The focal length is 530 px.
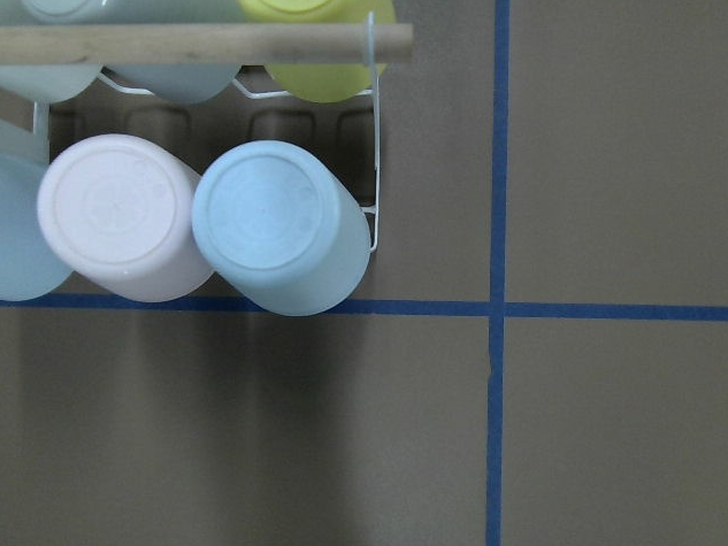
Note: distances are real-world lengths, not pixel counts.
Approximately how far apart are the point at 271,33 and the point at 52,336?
0.917 feet

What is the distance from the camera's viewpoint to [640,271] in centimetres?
35.4

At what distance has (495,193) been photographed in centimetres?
35.8

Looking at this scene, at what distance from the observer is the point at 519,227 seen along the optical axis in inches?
14.06

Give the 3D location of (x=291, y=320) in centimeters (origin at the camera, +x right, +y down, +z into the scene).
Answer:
(-4.9, 3.2, 35.8)

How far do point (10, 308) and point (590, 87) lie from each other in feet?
1.383

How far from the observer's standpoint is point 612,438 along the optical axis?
350mm

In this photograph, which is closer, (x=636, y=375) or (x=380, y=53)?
(x=380, y=53)

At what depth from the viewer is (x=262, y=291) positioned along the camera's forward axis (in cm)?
20.9

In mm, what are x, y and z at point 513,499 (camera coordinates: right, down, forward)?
(99, 149, 350)

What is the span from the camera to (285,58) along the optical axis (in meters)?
0.191

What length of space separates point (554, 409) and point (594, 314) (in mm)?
68

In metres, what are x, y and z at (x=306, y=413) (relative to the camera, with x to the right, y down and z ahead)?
(-0.038, 0.094, 0.356)

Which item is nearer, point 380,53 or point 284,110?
point 380,53

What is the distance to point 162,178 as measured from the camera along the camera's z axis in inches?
8.05

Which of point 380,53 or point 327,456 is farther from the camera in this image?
point 327,456

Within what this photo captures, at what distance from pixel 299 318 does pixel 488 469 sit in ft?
0.525

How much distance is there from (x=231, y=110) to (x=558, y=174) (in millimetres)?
226

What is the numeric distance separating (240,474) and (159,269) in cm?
20.0

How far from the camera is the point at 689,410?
350mm

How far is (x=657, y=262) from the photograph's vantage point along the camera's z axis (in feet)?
1.160
